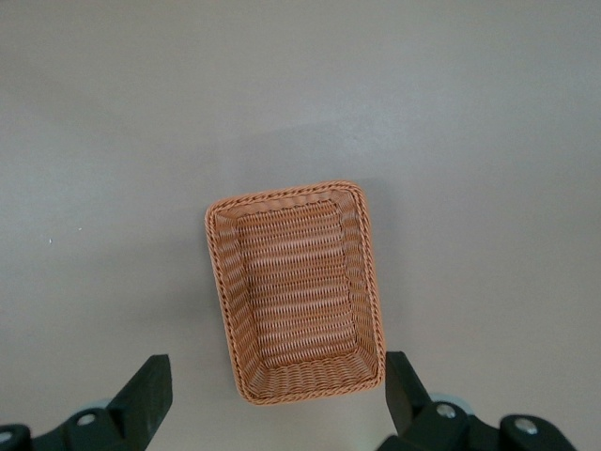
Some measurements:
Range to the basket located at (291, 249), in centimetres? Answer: ~60.3 cm
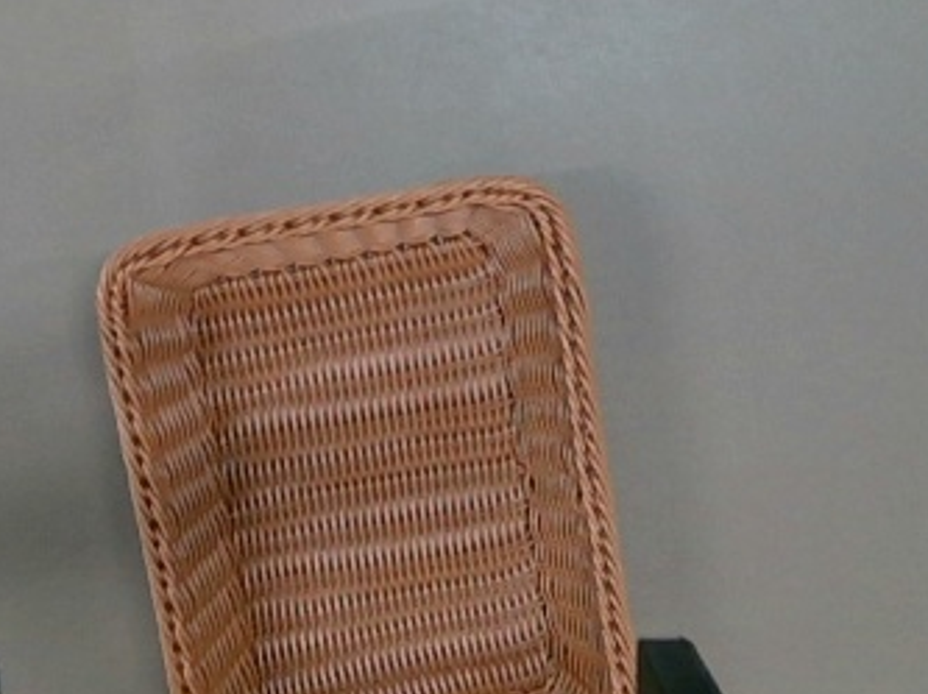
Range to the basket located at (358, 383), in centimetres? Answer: ~60.2 cm
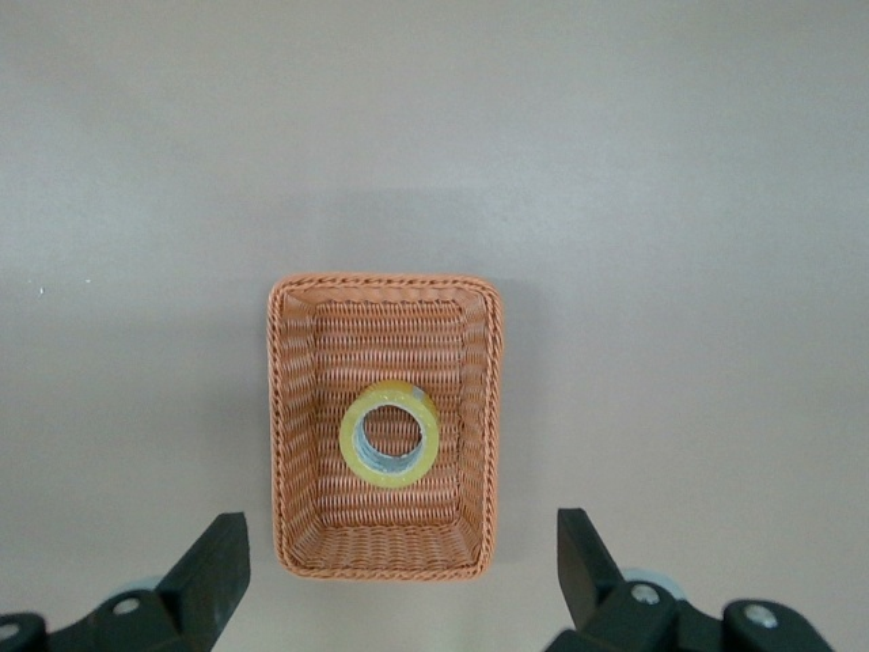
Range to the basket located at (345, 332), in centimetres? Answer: ~60.0 cm
